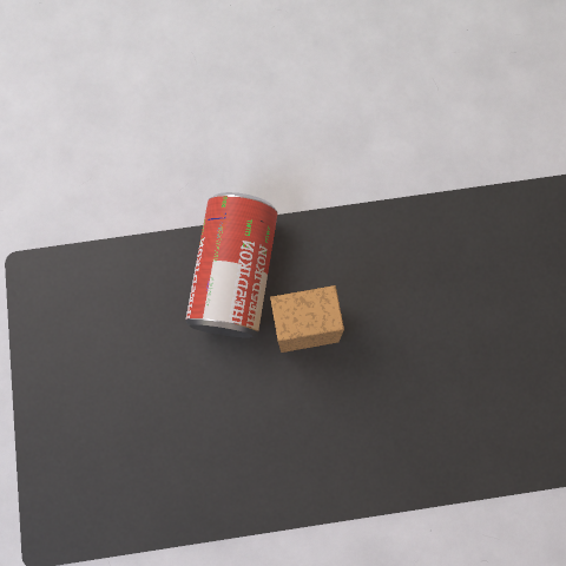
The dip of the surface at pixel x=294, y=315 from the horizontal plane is 0 degrees.
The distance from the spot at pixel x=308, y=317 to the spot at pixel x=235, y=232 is 4in.
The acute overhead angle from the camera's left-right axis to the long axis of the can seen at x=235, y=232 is 81 degrees.
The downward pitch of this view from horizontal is 78 degrees.
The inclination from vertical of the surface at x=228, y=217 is 78 degrees.
